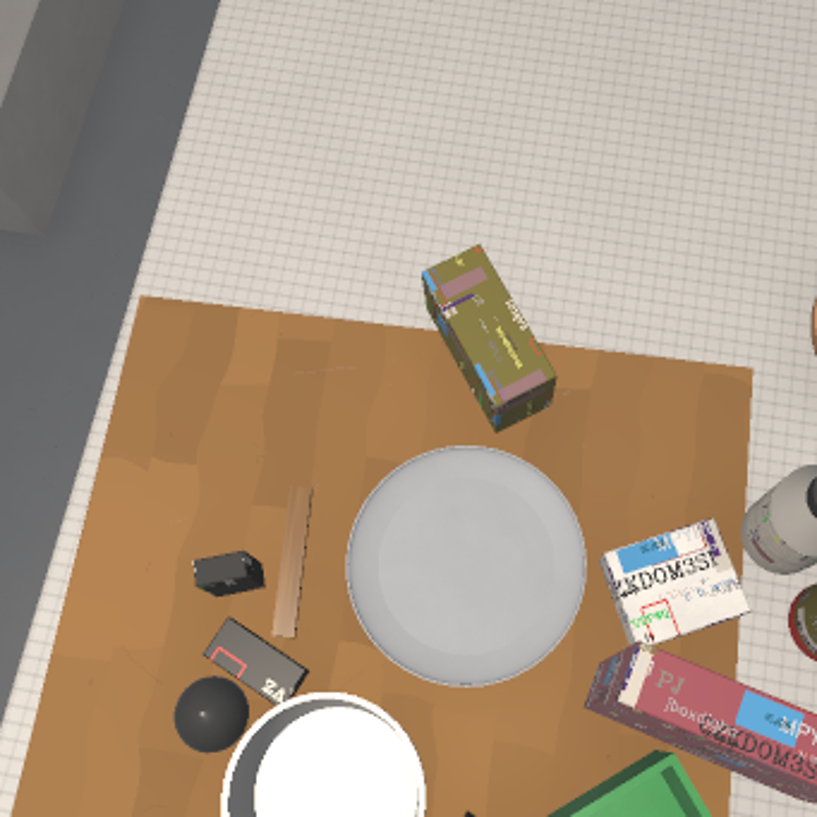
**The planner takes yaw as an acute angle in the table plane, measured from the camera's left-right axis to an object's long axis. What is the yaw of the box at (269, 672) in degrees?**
33

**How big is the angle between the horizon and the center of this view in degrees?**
73

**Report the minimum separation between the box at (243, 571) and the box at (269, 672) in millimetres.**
15

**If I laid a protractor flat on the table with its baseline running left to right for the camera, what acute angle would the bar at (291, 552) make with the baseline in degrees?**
85

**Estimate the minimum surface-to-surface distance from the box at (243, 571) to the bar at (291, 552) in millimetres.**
8

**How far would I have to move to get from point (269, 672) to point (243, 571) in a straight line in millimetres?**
67

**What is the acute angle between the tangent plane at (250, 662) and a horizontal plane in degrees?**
0

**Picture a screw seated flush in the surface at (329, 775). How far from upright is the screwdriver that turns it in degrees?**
0

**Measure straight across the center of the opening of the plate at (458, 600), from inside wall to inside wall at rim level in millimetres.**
146

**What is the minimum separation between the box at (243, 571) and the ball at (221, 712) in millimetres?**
49

